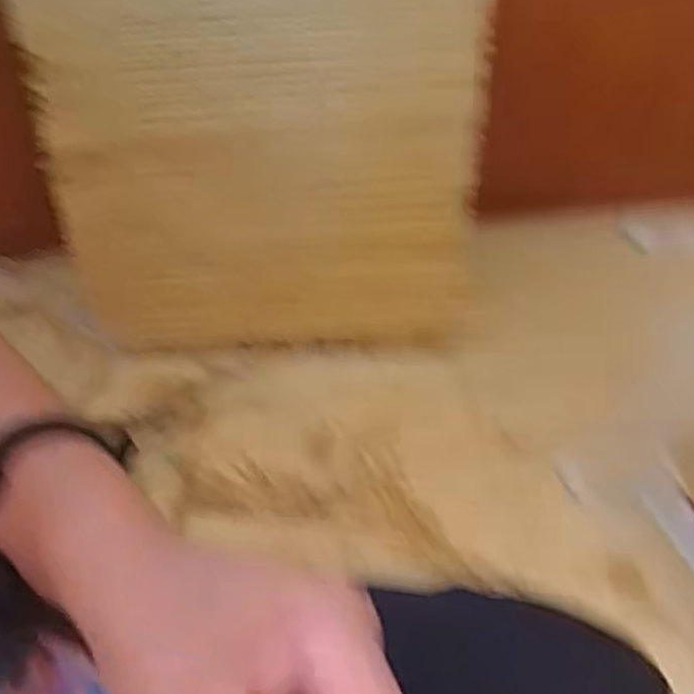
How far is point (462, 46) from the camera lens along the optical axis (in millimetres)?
718

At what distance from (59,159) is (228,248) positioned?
7.56 inches

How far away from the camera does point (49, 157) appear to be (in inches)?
29.16

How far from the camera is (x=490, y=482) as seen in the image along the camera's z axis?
84.2cm

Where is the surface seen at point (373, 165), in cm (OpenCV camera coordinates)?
(2.7, -18.4, 76.6)

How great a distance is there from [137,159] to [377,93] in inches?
9.74

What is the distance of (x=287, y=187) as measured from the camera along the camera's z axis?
2.540 feet

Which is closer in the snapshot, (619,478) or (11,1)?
(11,1)

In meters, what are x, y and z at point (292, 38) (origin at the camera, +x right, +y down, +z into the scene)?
(-0.049, -0.279, 0.674)

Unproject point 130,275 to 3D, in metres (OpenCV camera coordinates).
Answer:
(-0.237, -0.079, 0.822)

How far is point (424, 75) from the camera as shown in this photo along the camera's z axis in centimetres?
72.5

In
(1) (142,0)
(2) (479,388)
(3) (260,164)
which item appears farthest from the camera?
(2) (479,388)

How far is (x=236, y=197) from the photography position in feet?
2.568

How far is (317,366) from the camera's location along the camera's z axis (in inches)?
36.26

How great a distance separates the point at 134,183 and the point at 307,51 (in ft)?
0.734

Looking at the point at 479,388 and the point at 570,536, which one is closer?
the point at 570,536

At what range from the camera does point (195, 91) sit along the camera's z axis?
0.705 metres

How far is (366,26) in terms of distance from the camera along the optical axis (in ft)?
2.236

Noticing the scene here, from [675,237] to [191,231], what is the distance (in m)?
0.654

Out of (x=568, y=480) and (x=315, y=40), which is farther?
(x=568, y=480)

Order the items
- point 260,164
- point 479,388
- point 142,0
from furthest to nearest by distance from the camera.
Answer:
point 479,388 > point 260,164 > point 142,0

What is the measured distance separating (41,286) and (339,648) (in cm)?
85.4

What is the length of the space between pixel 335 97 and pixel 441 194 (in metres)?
0.168
